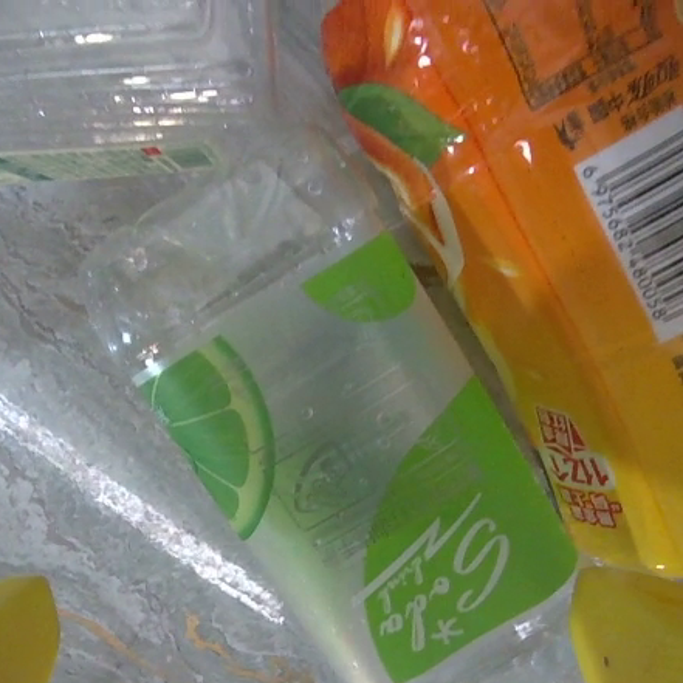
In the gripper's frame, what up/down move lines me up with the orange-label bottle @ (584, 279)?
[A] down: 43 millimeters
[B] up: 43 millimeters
B
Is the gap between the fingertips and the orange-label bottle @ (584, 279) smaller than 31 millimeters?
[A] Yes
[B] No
B
